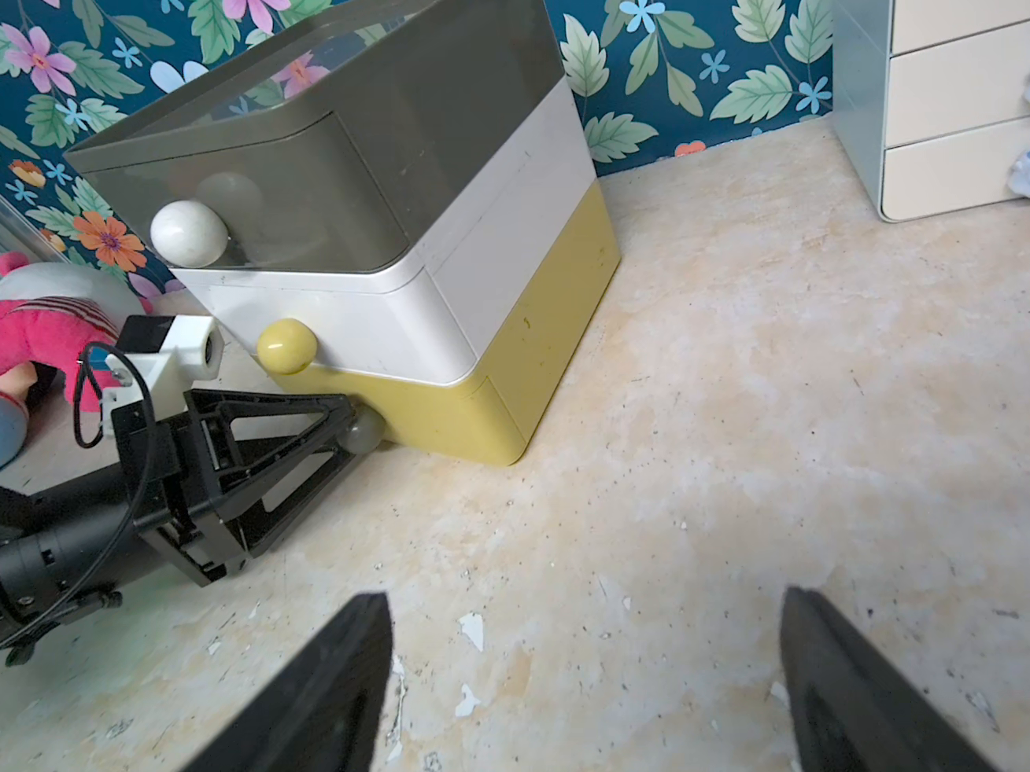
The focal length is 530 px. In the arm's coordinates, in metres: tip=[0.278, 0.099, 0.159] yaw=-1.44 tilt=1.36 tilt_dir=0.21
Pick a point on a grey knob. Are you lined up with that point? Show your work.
Grey knob: at (367, 433)
Where the gripper would land, going straight down: below the image
Gap right in the image ≈ -0.170 m
Gap up in the image ≈ 0.167 m
Image right, in the arm's axes = (cos(yaw), sin(yaw)) = (cos(-1.44), sin(-1.44)) = (0.130, -0.991)
Image up, in the arm's axes = (-sin(yaw), cos(yaw)) = (0.991, 0.130)
Move = gap right * image right + gap up * image up = -0.170 * (0.130, -0.991) + 0.167 * (0.991, 0.130) = (0.143, 0.190) m
New position = tip + move = (0.278, 0.099) + (0.143, 0.190) = (0.421, 0.289) m
Distance to move = sqrt(0.143^2 + 0.190^2) = 0.238 m
Lined up (within 0.02 m)? 0.238 >= 0.02, so no
